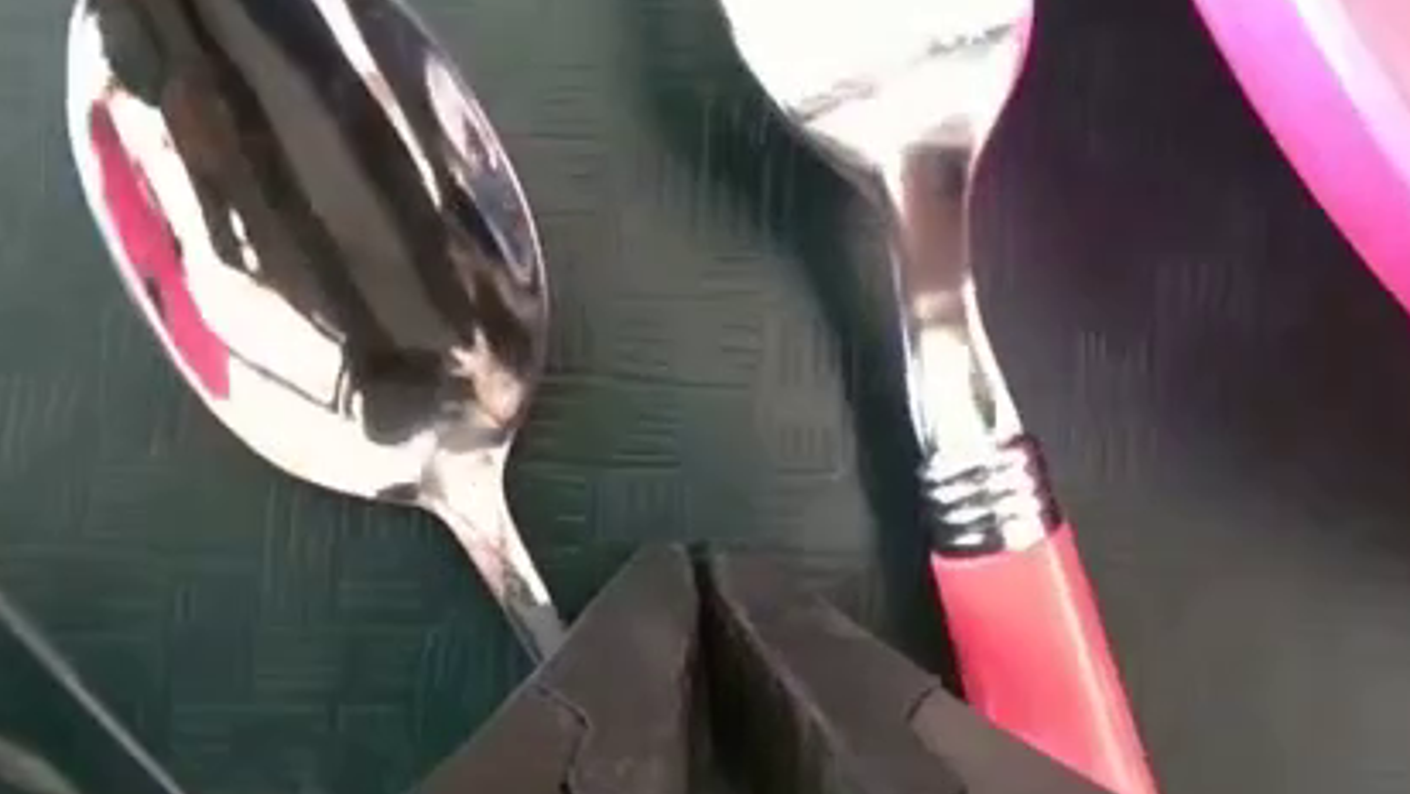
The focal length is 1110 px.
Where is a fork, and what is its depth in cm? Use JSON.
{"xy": [894, 80], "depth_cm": 9.9}
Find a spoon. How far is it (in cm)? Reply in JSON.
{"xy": [313, 148], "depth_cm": 9.7}
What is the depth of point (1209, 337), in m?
0.112
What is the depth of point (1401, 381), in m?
0.115
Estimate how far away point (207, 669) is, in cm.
10.3
